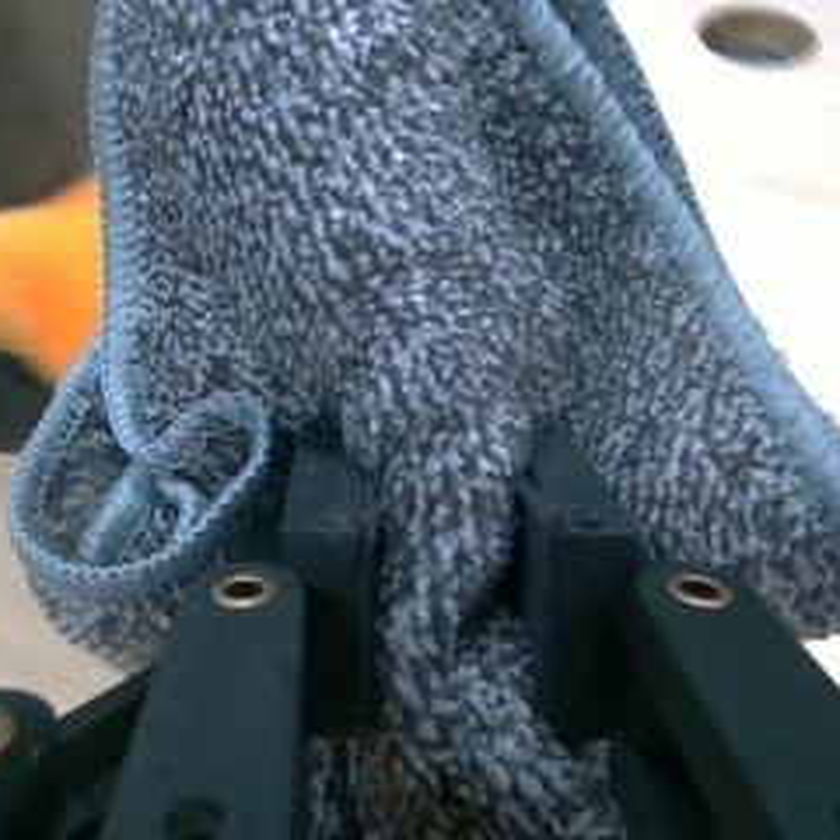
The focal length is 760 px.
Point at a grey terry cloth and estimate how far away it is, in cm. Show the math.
Position in the image: (414, 267)
Edges: (49, 612), (693, 210)
Apparent size = √((693 − 49)² + (612 − 210)²) = 759 px
Actual size ≈ 9.2 cm
Distance from the camera = focal length × actual size / apparent size = 760 × 9.2 / 759 = 9.2 cm
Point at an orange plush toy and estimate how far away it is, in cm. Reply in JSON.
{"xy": [19, 271], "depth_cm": 14.1}
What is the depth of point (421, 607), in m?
0.08
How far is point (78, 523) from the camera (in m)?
0.09
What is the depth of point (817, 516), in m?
0.09
